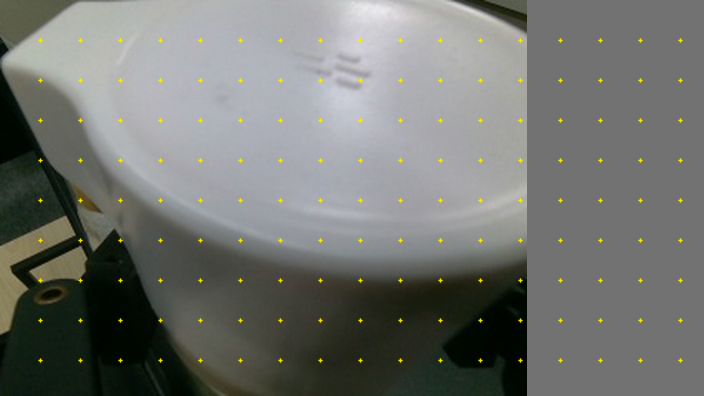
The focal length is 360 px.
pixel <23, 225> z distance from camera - 4.0 feet
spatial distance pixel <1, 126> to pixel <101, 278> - 4.4 feet
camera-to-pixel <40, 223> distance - 4.0 feet
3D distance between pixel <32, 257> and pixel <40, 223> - 3.3 feet
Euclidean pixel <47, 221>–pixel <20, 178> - 0.8 feet
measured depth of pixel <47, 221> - 4.1 feet
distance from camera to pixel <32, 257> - 1.2 feet
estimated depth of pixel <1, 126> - 3.7 feet
